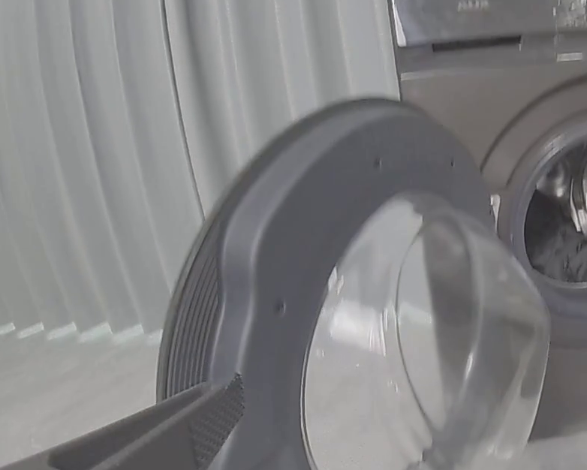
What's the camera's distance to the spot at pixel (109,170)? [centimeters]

124.2

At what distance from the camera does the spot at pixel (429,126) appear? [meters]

0.332

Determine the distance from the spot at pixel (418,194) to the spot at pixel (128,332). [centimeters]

139.9

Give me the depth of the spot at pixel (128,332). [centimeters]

146.2

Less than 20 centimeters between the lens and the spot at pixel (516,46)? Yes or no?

no

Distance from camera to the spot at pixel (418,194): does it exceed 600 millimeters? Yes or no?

no

